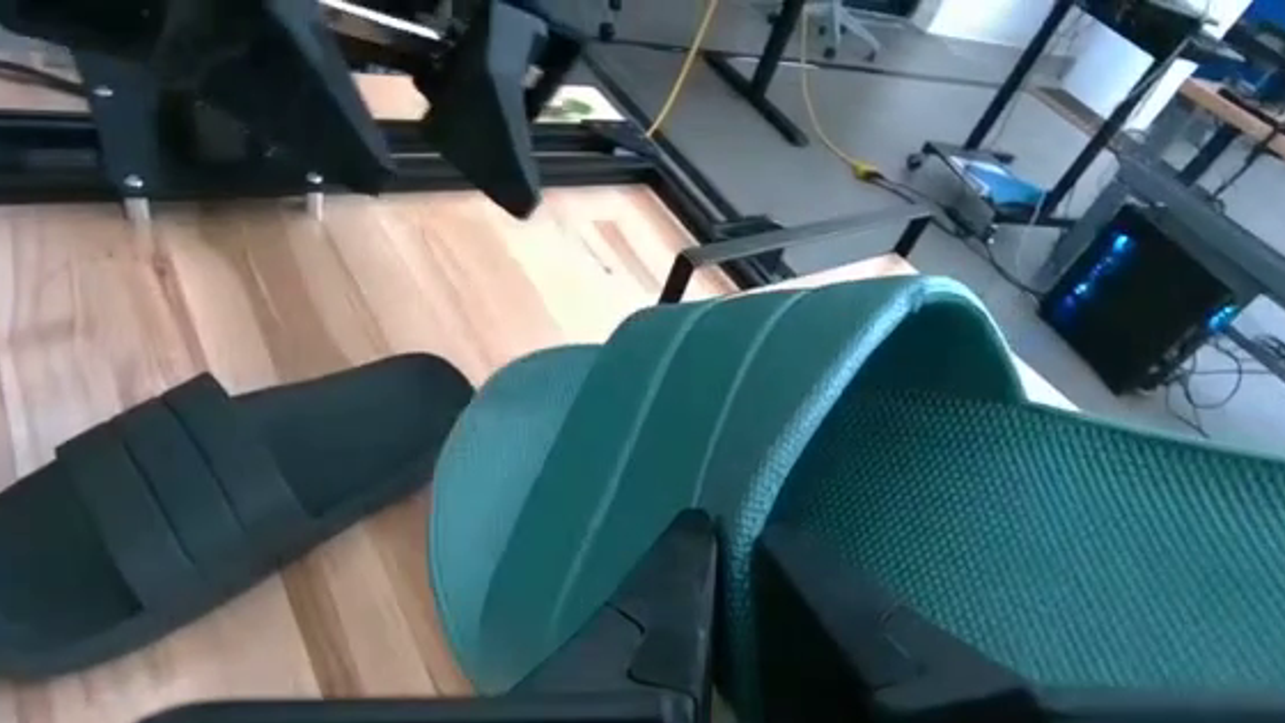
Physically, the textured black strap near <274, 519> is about 9.1 cm in length.
